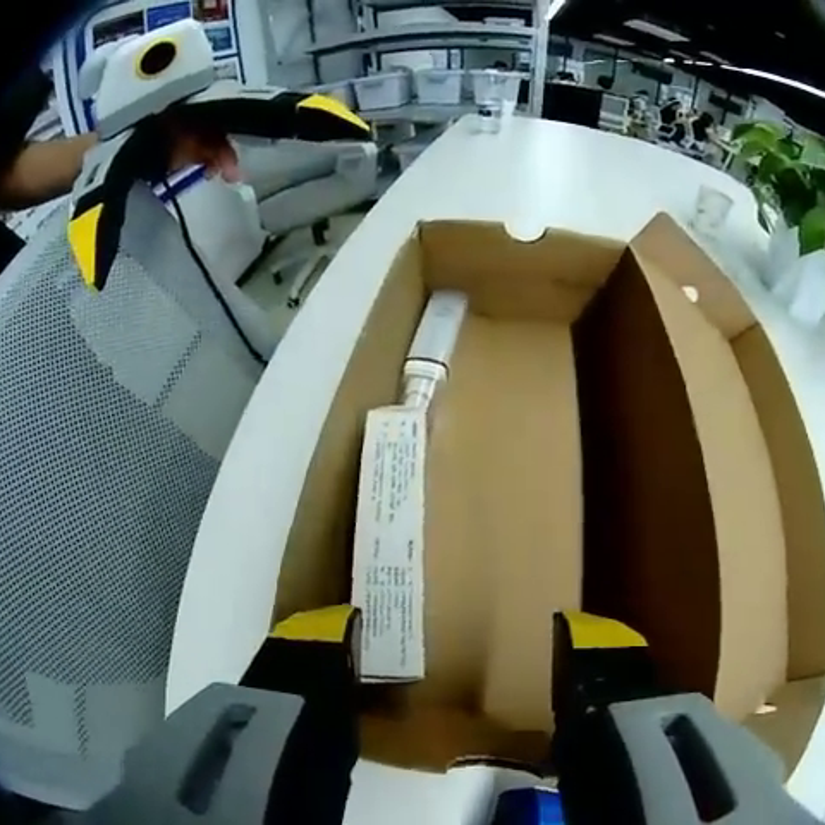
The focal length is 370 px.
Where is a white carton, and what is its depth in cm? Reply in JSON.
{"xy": [387, 588], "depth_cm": 11.8}
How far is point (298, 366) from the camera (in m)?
0.269
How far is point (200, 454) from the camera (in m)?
0.232
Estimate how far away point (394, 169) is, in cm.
190.4
